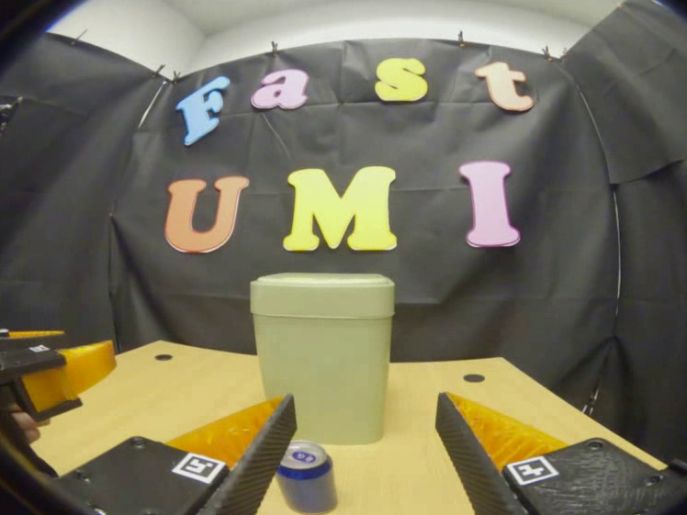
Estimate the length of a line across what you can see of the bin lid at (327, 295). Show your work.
Physical span ≈ 19.3 cm
Opposite edges: (251, 294), (393, 296)
Apparent span = sqrt((393 - 251)^2 + (296 - 294)^2) = 142 px
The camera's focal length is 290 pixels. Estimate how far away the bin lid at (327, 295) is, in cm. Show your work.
Distance = focal length * physical span / apparent span = 290 * 19.3 / 142 = 39.4 cm
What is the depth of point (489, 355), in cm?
83.7
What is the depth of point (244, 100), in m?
0.899
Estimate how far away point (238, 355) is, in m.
0.806
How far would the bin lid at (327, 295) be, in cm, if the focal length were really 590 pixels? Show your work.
Distance = focal length * physical span / apparent span = 590 * 19.3 / 142 = 80.2 cm
